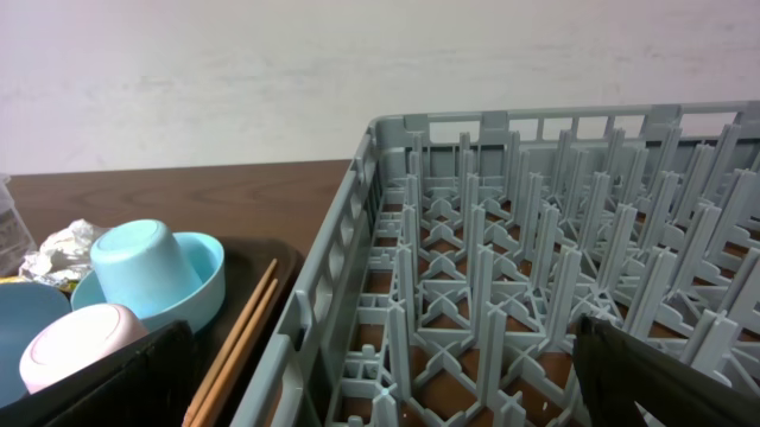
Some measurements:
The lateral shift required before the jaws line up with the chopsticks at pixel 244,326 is 111 mm left.
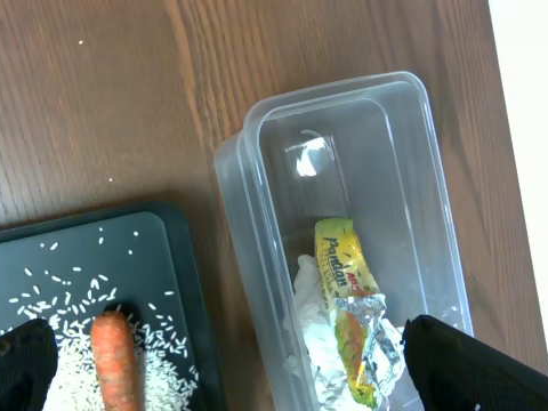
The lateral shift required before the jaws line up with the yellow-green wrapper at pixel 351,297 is 98 mm right.
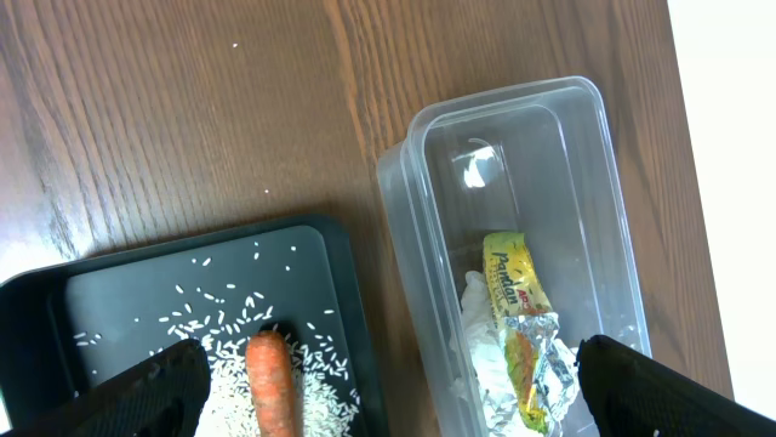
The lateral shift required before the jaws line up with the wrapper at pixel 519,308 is 100 mm right.
